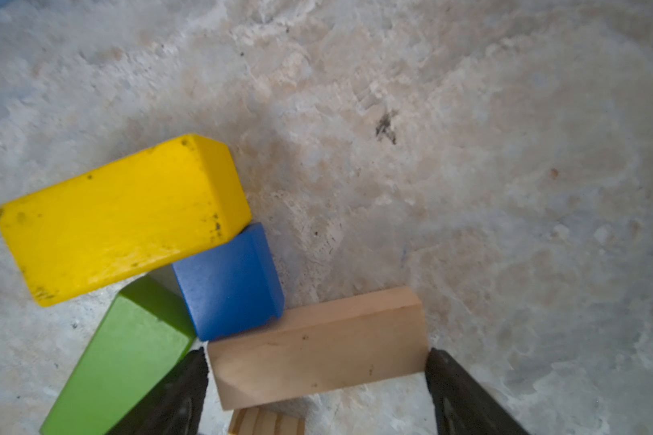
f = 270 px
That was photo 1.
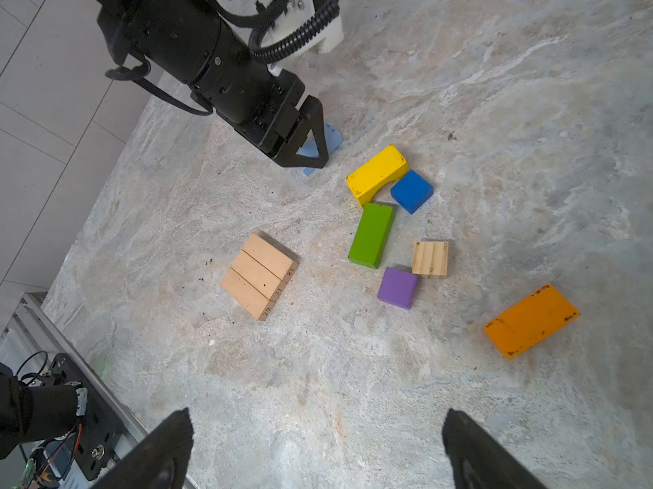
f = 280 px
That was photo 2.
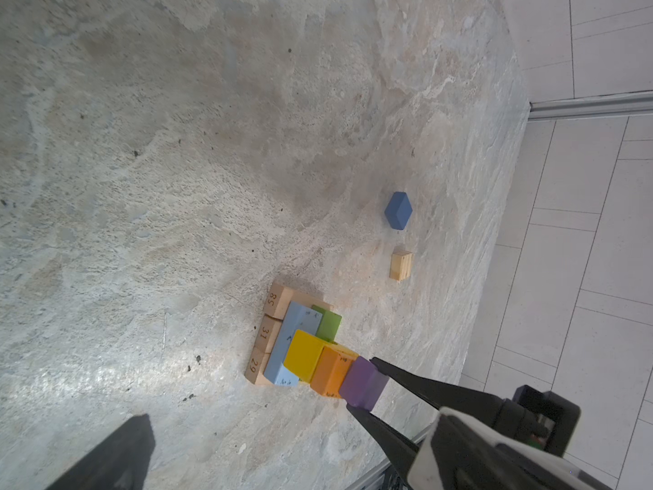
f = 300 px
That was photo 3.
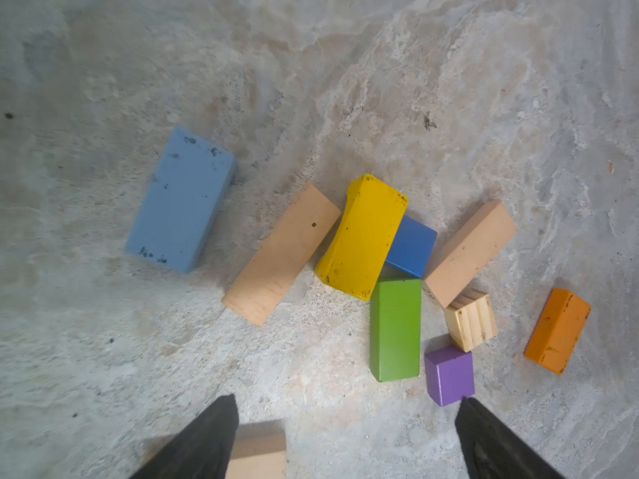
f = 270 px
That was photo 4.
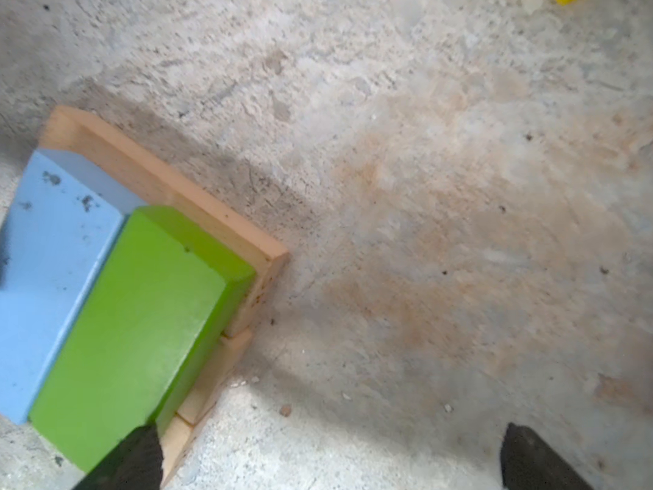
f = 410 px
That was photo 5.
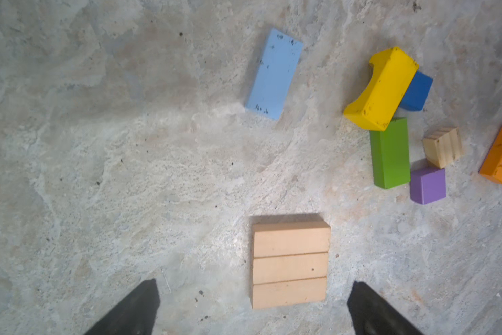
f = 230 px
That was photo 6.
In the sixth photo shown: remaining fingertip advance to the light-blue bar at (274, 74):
131 millimeters.
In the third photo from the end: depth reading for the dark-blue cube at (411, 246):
165 millimeters.
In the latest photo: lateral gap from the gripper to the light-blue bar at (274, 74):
Right: 19 millimeters.
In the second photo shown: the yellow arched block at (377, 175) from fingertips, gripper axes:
Right: 65 millimeters / up: 40 millimeters / forward: 230 millimeters.
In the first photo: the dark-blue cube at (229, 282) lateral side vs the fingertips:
Left.
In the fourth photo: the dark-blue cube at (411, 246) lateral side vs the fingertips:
Right.
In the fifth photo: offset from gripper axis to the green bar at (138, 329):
Left: 43 millimeters / up: 23 millimeters.
